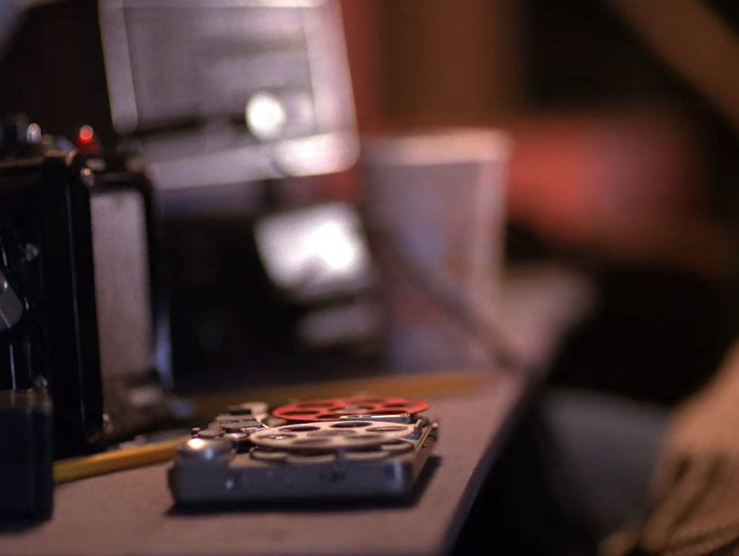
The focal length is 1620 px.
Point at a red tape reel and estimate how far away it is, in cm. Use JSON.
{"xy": [347, 408], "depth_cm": 67.7}
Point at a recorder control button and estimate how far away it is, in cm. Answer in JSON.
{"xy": [204, 450], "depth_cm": 57.7}
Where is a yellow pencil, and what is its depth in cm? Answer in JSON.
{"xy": [115, 460], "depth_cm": 66.3}
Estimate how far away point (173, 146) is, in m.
0.916
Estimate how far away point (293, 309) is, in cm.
92.6
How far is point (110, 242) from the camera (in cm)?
73.1
